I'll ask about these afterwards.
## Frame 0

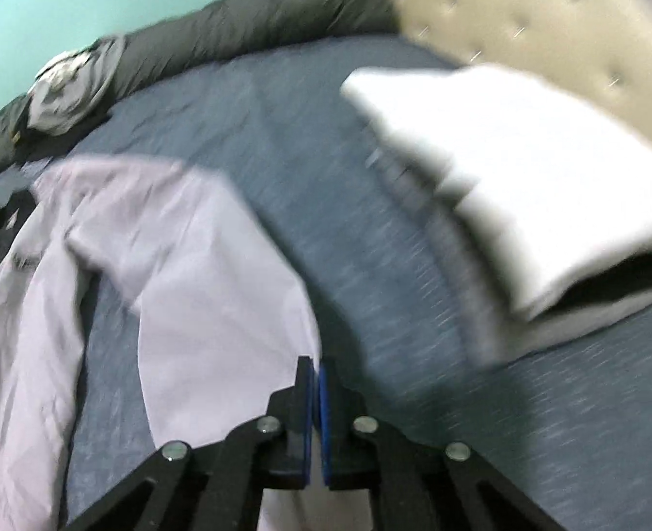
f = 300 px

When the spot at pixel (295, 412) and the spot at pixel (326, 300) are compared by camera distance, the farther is the spot at pixel (326, 300).
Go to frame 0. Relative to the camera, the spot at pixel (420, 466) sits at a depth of 57 mm.
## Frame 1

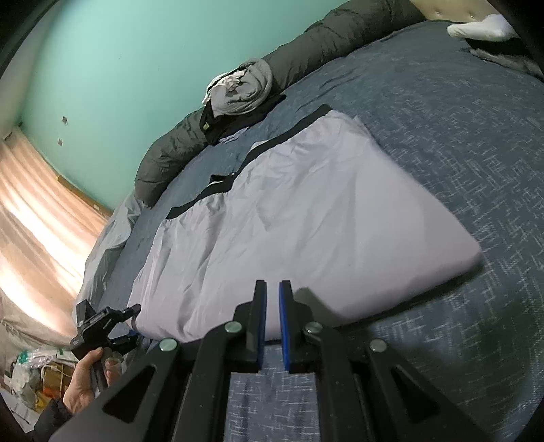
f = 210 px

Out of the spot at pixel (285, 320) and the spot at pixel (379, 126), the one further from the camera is the spot at pixel (379, 126).
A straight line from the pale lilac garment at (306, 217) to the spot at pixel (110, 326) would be 408 mm long.
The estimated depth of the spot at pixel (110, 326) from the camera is 278 mm.
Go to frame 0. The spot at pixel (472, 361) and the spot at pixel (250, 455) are 161 mm apart.
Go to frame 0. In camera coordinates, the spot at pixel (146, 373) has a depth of 165 mm.
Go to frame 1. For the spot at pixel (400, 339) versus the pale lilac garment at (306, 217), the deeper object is the pale lilac garment at (306, 217).
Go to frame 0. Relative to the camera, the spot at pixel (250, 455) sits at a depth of 58 mm.
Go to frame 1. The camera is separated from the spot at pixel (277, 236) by 177 mm.
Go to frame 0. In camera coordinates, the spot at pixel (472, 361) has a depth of 171 mm.
